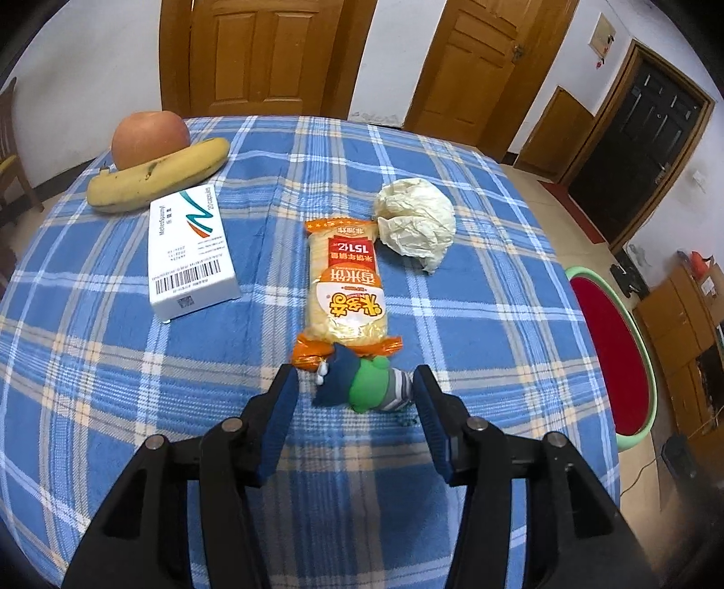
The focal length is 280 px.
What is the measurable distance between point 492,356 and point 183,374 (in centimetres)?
17.6

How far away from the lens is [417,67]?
109.5 cm

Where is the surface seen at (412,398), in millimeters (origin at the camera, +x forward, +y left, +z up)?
(123, -25, -46)

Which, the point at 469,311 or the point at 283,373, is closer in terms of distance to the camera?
the point at 283,373

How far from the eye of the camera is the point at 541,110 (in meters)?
1.446

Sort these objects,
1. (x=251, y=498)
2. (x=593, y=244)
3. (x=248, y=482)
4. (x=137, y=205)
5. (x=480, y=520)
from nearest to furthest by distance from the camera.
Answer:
(x=480, y=520) → (x=248, y=482) → (x=251, y=498) → (x=137, y=205) → (x=593, y=244)

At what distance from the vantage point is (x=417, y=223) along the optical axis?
6.24 inches

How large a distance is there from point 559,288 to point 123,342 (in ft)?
1.105

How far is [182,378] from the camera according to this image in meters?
0.114

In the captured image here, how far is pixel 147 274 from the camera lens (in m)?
0.138

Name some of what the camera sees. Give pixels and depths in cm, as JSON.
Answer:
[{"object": "small green toy", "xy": [373, 385], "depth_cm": 11.6}, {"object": "crumpled paper", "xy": [416, 222], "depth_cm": 15.8}, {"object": "table", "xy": [475, 317], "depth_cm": 17.2}, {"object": "snack pack", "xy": [346, 286], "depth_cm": 13.7}]

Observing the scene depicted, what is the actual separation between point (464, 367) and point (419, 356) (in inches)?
1.15

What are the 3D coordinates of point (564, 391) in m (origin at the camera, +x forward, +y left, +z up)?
(0.154, -0.149, -0.067)

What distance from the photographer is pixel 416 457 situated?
118 millimetres

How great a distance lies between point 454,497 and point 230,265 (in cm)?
16.6

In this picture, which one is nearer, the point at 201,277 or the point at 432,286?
the point at 201,277

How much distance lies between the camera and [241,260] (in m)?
0.158

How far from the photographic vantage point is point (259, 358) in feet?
0.425
